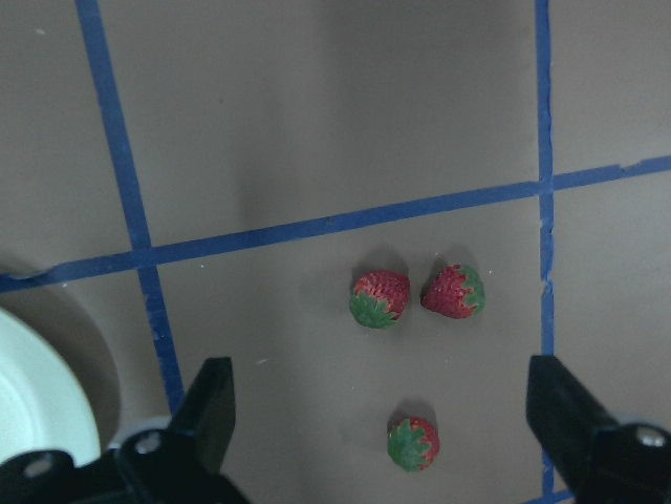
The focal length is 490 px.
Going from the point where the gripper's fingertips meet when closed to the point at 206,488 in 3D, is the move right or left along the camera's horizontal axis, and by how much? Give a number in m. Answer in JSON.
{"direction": "left", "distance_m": 0.034}

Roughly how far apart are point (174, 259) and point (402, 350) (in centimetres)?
14.5

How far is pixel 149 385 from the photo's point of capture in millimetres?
271

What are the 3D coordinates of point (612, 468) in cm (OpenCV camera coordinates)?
(5.0, 4.1, 9.1)

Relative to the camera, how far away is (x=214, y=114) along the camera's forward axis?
247 mm

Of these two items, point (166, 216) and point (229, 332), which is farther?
point (229, 332)

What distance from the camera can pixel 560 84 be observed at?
0.289 m

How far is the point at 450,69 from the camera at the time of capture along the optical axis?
0.271 meters

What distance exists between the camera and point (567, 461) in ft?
0.385

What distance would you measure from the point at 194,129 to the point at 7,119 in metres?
0.083

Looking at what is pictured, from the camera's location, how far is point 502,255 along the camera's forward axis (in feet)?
1.006

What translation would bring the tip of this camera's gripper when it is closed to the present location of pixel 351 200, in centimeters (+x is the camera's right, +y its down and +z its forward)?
(-0.7, -6.7, 11.6)

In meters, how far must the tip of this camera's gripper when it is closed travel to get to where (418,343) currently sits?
0.153

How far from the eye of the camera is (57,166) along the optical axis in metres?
0.236

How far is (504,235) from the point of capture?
304 mm

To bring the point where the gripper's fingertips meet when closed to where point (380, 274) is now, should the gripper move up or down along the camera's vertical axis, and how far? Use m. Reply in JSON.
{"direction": "up", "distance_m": 0.025}

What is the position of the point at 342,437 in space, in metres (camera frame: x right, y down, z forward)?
(-0.001, 0.118, 0.309)

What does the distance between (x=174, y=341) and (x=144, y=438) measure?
17.6cm

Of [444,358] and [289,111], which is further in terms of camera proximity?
[444,358]

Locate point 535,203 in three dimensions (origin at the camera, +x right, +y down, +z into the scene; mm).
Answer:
(119, -29, 304)

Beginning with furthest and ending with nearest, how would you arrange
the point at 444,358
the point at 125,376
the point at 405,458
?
1. the point at 444,358
2. the point at 405,458
3. the point at 125,376

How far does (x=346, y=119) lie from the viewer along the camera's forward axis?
0.264 meters

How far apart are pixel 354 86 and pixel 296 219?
0.255 ft

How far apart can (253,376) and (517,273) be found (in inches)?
6.91

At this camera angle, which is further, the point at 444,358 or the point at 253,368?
the point at 444,358

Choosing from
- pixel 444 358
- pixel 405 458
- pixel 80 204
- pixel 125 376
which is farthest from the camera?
pixel 444 358

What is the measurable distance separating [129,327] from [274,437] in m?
0.109
